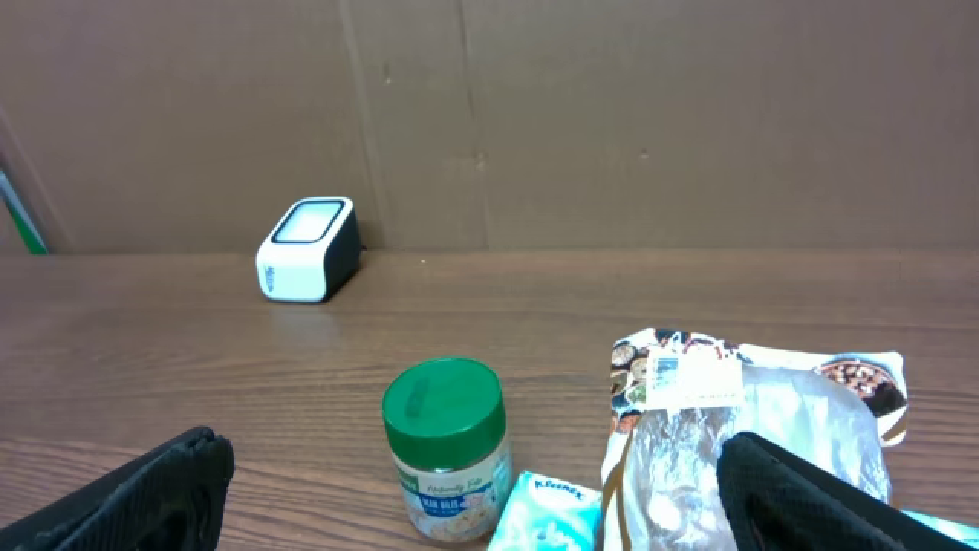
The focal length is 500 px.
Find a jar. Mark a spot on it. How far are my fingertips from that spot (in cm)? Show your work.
Where the fingertips would meet: at (484, 456), depth ~ 9.5 cm
Jar: at (444, 414), depth ~ 25.7 cm
Ahead = object depth - fingertip depth = 25.7 - 9.5 = 16.2 cm
Right of the fingertips ~ -2.1 cm
Down from the fingertips ~ 3.8 cm
Total distance = sqrt(ahead**2 + right**2 + down**2) = sqrt(16.2**2 + (-2.1)**2 + 3.8**2) = 16.8 cm
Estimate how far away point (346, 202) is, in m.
0.609
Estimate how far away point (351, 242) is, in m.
0.612
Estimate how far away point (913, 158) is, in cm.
50.2
